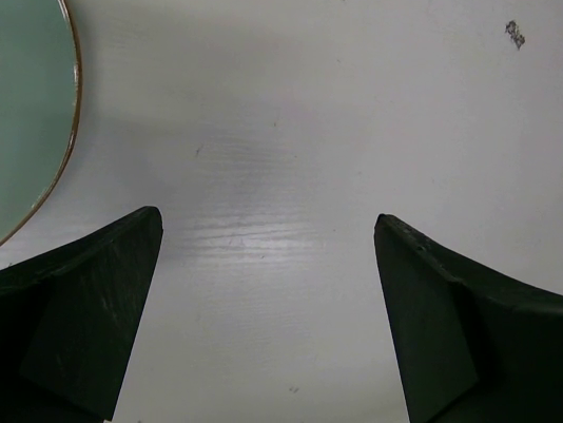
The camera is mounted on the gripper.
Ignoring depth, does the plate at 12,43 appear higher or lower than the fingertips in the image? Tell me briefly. The plate at 12,43 is higher in the image.
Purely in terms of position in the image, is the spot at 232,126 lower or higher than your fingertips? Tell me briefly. The spot at 232,126 is higher in the image.
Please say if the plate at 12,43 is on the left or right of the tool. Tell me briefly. left
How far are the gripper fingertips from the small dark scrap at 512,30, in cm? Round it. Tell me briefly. About 30 cm straight-line.
